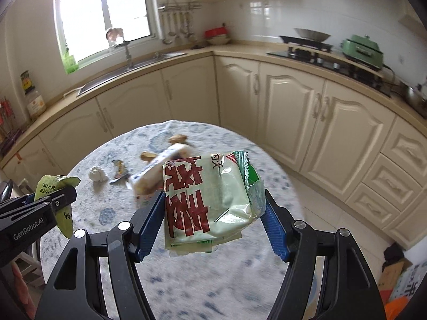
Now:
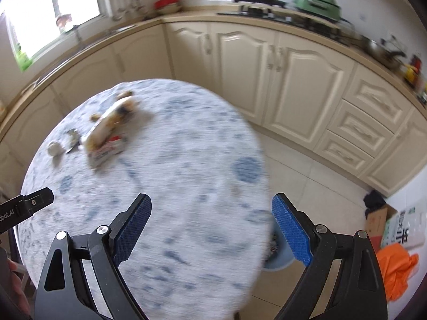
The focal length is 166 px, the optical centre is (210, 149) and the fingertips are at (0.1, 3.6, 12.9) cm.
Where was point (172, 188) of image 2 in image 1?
[221, 250]
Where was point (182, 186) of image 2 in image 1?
[230, 249]
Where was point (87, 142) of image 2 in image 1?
[137, 184]
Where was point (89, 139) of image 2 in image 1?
[140, 182]
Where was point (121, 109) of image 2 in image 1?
[176, 156]
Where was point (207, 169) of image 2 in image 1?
[256, 236]
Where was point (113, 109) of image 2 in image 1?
[168, 155]
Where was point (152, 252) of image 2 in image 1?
[192, 301]
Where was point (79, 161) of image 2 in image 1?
[124, 197]
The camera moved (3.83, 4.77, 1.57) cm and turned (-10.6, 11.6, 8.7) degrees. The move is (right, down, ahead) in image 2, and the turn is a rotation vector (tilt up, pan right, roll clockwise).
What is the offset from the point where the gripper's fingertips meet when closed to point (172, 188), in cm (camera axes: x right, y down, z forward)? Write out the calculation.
Same point in image 1: (221, 250)
Lens distortion: too large to triangulate
Depth ≈ 19.9 cm
Right of the camera ≈ -4.7 cm
Down from the camera ≈ 4.9 cm
Offset = (right, down, depth) − fingertips = (-4.7, 4.9, 19.9) − (0.1, 3.6, 12.9) = (-4.8, 1.3, 7.0) cm
Between the fingers? no
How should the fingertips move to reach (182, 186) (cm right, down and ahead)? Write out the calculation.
Same point in image 1: (230, 249)
Lens distortion: too large to triangulate
Depth ≈ 20.0 cm
Right of the camera ≈ -3.5 cm
Down from the camera ≈ 4.6 cm
Offset = (right, down, depth) − fingertips = (-3.5, 4.6, 20.0) − (0.1, 3.6, 12.9) = (-3.6, 1.0, 7.1) cm
Between the fingers? no
